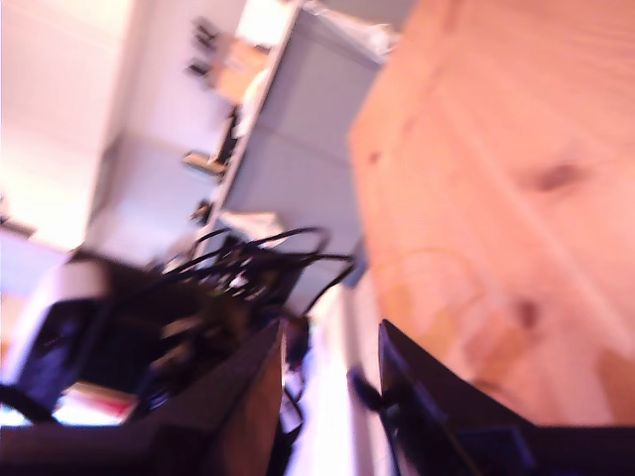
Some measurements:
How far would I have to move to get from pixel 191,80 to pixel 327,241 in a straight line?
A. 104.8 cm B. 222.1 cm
A
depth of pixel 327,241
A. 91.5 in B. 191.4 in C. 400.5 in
A
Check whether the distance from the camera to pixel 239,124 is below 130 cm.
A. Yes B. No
B
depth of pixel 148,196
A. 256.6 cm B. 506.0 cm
A
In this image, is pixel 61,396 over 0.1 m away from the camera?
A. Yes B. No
A
